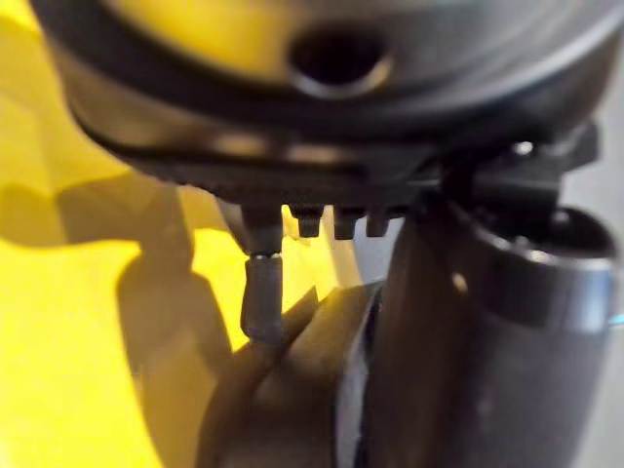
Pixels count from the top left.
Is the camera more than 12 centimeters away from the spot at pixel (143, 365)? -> No
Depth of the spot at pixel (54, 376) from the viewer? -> 7.0 centimeters
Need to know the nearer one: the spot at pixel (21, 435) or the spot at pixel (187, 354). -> The spot at pixel (21, 435)
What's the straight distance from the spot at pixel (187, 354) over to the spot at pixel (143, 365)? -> 1.8 centimeters
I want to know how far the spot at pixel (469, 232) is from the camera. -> 4.6 centimeters
